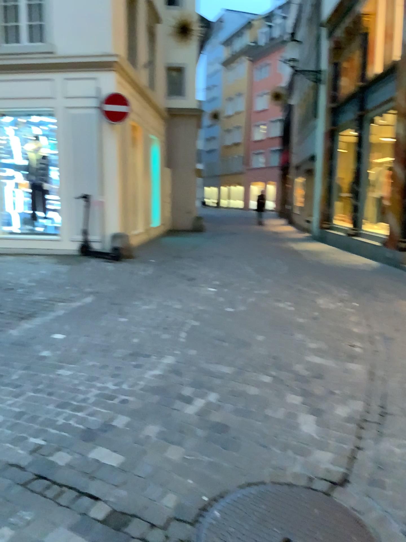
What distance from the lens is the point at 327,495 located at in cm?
201

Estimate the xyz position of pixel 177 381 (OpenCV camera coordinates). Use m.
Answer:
(-0.17, 0.79, 3.09)

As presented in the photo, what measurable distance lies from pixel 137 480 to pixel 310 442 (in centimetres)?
94

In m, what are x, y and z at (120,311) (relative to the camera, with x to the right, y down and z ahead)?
(-0.86, 0.49, 4.79)

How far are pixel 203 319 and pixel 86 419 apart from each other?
80.5 inches

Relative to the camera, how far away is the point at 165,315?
15.1 feet

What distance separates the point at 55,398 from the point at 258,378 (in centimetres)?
135

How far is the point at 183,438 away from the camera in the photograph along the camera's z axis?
241 cm

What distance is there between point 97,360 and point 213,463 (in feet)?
5.02

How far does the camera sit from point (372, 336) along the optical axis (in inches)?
161

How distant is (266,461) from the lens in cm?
223

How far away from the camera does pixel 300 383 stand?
10.2ft

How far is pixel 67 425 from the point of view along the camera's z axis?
2.50 meters

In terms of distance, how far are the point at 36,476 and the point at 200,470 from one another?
76 centimetres

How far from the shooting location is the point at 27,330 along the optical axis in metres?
4.23

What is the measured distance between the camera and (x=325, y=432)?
250 centimetres

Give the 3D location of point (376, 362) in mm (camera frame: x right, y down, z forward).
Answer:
(1353, 752, 3510)
